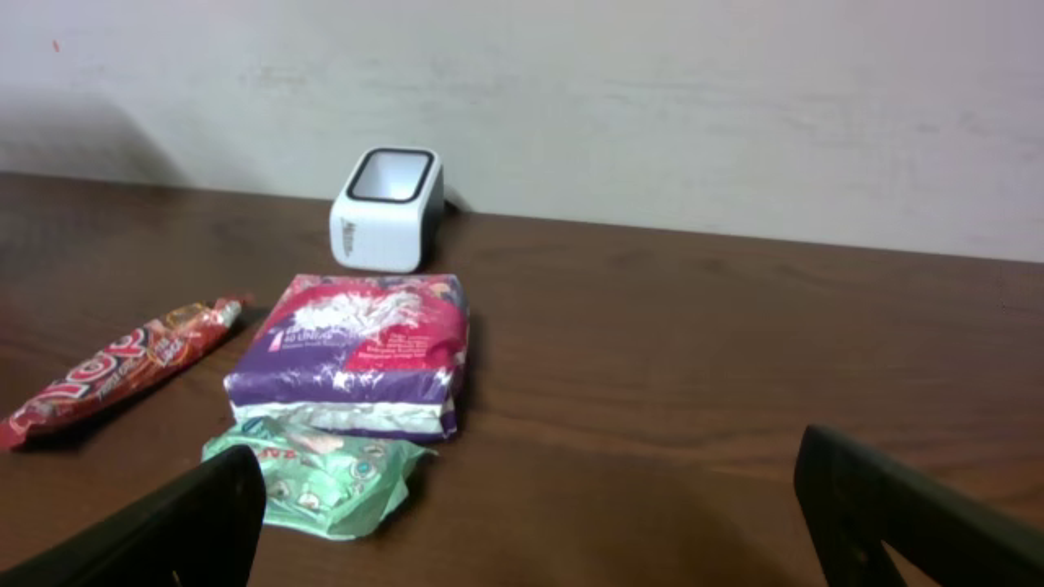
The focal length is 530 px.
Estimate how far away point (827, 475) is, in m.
0.086
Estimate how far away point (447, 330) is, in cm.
32.9
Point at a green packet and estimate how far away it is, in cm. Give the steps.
Position in the image: (335, 475)
Edge pixels: (304, 531), (321, 431)
Size in the image = √((321 - 304)² + (531 - 431)²) = 101 px
Real size ≈ 4.8 cm
Distance from the camera = focal length · real size / size in the image = 530 · 4.8 / 101 = 25.2 cm
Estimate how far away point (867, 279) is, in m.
0.514
